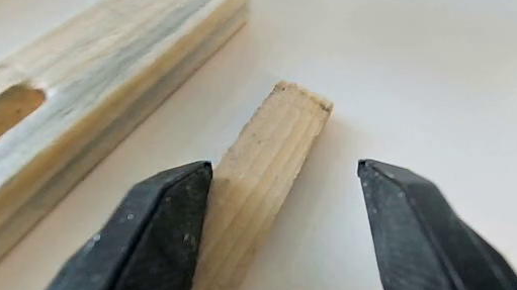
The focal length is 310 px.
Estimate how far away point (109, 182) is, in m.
0.103
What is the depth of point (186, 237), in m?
0.079
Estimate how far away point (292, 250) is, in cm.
10.2
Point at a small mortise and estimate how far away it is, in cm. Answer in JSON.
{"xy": [17, 101], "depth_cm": 9.2}
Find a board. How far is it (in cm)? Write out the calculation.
Location: (81, 86)
Edges: (31, 45), (121, 139)
Apparent size = √((121 - 31)² + (139 - 45)²) = 130 px
Physical size ≈ 4.3 cm
Depth = focal length · physical size / apparent size = 310 · 4.3 / 130 = 10.3 cm
